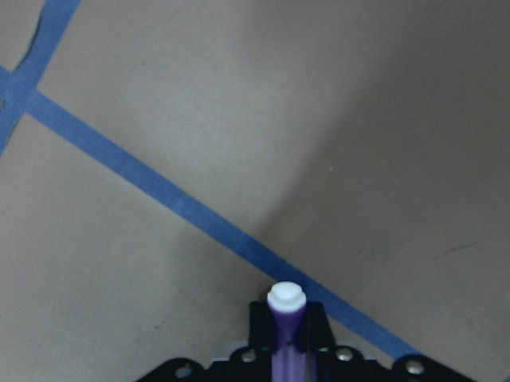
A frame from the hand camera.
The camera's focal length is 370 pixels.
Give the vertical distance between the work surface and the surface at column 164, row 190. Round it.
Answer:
Its height is 0 centimetres.
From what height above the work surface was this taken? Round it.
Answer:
The camera is at 14 centimetres.
